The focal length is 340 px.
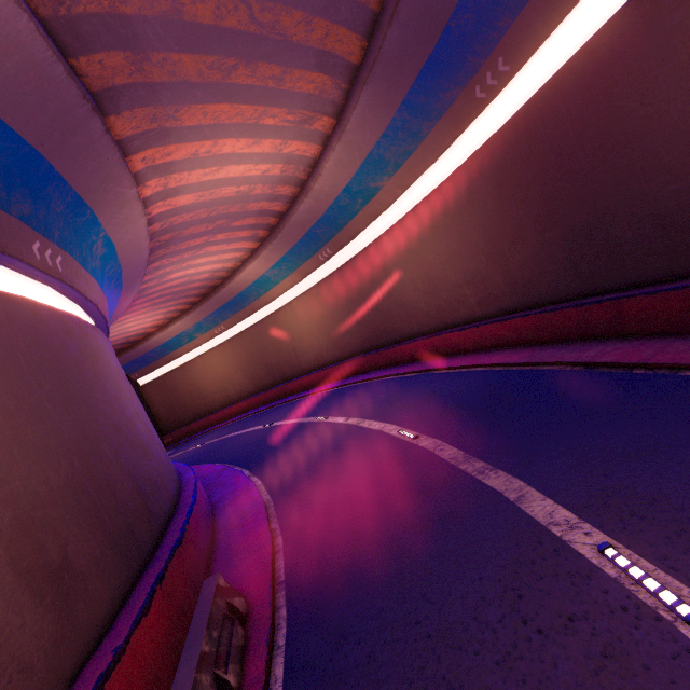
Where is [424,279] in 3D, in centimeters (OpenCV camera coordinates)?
(423, -348, 1842)

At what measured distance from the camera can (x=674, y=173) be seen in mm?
8000

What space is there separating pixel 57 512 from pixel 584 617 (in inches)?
302

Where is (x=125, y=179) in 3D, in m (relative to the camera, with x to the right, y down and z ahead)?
(-6.65, -5.02, 10.46)

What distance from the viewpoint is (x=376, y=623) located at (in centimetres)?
507

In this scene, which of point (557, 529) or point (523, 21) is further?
point (523, 21)

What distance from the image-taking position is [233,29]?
878cm

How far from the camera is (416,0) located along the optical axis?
8945 mm

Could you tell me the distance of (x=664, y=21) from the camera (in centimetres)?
704

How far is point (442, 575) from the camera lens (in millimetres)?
5352

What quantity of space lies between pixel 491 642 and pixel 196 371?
125 feet

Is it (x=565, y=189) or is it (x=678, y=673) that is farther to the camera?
(x=565, y=189)

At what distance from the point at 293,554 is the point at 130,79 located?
12025 millimetres

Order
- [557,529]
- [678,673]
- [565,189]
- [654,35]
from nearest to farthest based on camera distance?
[678,673]
[557,529]
[654,35]
[565,189]

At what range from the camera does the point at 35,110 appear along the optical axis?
6.86 m

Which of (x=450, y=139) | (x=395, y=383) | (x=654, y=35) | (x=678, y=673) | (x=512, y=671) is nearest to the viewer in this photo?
(x=678, y=673)

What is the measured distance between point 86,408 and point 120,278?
9.77 m

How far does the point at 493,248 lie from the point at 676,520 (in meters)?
11.4

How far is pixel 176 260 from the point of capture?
21.1 metres

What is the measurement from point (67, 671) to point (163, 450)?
904 centimetres

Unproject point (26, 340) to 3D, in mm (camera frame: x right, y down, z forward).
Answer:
(-6450, -98, 6984)

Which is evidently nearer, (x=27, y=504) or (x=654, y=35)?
(x=27, y=504)

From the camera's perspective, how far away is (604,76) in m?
8.37
